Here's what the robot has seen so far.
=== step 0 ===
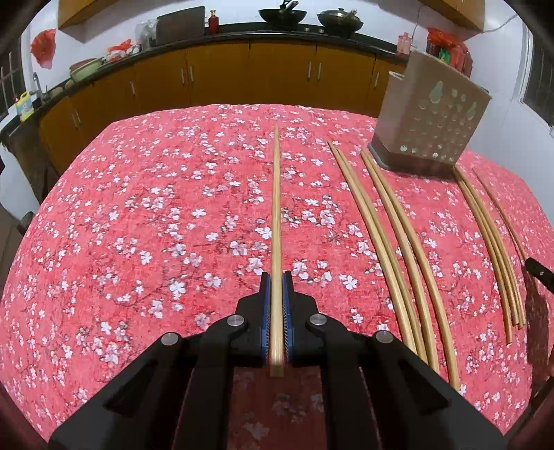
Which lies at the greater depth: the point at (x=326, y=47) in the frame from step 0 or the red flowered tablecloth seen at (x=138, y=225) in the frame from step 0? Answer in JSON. {"result": "point at (x=326, y=47) in the frame from step 0"}
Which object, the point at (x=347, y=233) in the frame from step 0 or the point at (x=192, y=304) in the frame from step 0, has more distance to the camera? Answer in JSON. {"result": "point at (x=347, y=233) in the frame from step 0"}
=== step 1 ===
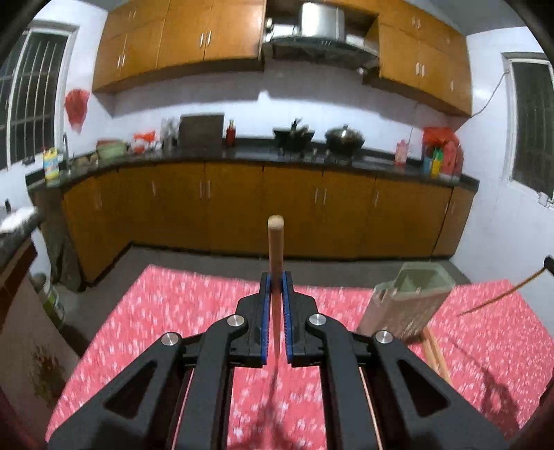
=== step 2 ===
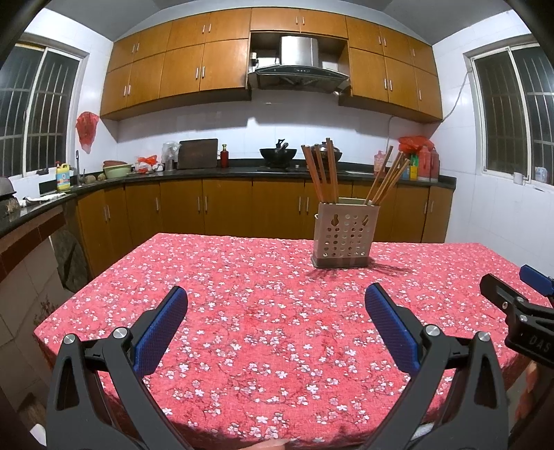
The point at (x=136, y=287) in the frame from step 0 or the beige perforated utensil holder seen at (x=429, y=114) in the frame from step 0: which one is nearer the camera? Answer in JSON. {"result": "point at (x=136, y=287) in the frame from step 0"}
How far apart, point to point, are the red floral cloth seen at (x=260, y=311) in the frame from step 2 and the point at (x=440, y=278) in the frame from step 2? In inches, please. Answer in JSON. {"result_in": 16.1}
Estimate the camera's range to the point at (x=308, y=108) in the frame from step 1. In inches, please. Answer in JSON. {"result_in": 64.6}
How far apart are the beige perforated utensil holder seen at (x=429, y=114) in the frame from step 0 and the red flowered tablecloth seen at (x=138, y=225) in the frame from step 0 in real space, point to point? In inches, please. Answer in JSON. {"result_in": 11.8}
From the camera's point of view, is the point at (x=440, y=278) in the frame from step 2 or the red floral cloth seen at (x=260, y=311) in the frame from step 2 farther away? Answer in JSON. {"result": "point at (x=440, y=278) in the frame from step 2"}
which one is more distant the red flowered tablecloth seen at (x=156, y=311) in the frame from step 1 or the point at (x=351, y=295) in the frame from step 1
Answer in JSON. {"result": "point at (x=351, y=295) in the frame from step 1"}
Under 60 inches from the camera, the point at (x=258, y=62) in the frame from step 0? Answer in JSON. {"result": true}
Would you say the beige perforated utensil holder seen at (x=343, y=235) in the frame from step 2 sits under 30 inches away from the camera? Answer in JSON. {"result": true}
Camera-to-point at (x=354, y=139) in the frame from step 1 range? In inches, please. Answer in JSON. {"result_in": 55.5}
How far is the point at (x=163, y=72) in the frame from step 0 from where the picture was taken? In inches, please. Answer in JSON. {"result_in": 36.3}
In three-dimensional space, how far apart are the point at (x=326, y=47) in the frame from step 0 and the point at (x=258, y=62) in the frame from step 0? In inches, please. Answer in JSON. {"result_in": 15.9}
